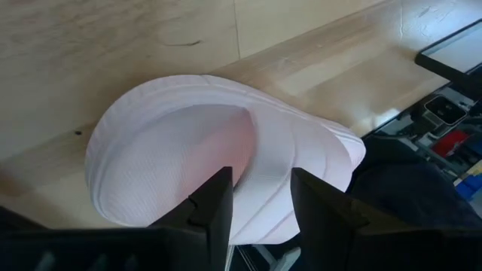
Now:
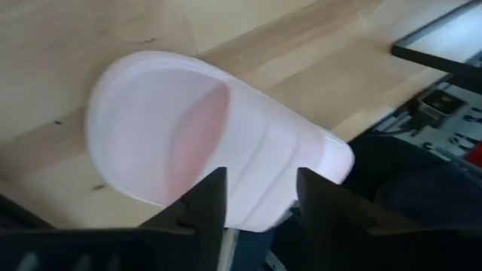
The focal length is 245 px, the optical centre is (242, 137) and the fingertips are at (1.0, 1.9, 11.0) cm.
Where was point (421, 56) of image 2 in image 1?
[436, 65]
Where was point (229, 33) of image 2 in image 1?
[277, 37]
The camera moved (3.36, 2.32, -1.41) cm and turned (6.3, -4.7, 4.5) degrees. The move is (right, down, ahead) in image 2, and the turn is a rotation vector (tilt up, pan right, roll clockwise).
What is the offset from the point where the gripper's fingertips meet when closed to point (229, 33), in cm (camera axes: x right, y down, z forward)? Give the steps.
In image 1: (277, 37)
Lens distortion: small
With the camera's turn undone = (277, 37) rotated by (-6.3, 4.7, -4.5) degrees = (289, 63)
Parallax in x = 289 - 229 = 60 px
Pixels from centre = 289 - 242 = 47 px
Depth = (focal length · move right - pixels from centre · move ahead) / parallax = (245 · 3.36 - 47 · (-1.41)) / 60 = (823.2 - (-66.27)) / 60 = 889.47 / 60 = 14.8 cm
Right of the camera = (x - centre x) · depth / focal length = (229 - 242) · 14.8 / 245 = -0.8 cm
Down from the camera = (y - centre y) · depth / focal length = (33 - 137) · 14.8 / 245 = -6.3 cm
Offset = (right, down, depth) - fingertips = (-0.8, -6.3, 14.8) - (1.0, 1.9, 11.0) = (-1.8, -8.2, 3.8) cm
Is that point where the fingertips would close? no
